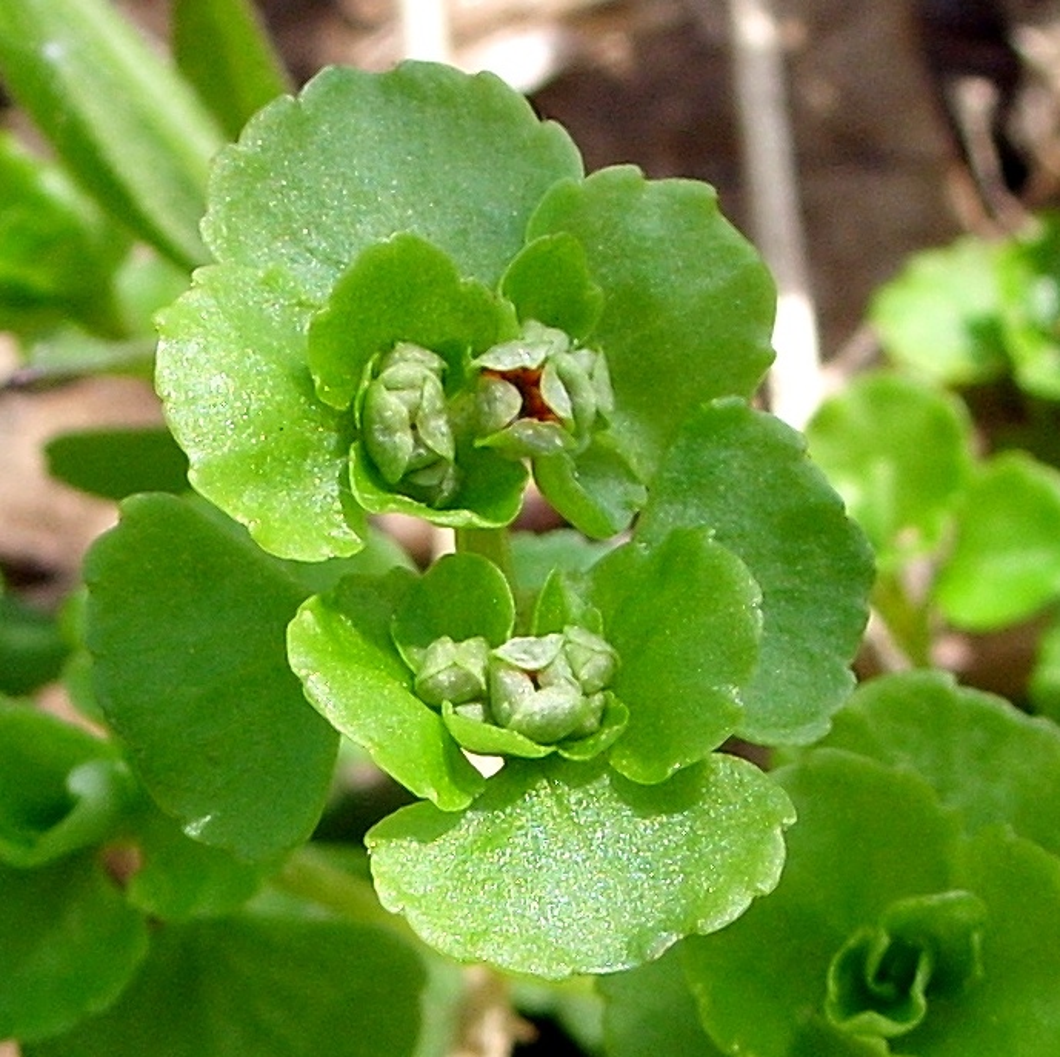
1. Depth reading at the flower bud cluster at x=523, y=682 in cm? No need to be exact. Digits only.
6
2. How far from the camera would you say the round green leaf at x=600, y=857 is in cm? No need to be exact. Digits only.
6
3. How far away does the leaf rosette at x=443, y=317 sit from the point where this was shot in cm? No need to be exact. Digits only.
6
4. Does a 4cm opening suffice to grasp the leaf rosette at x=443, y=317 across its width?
Yes.
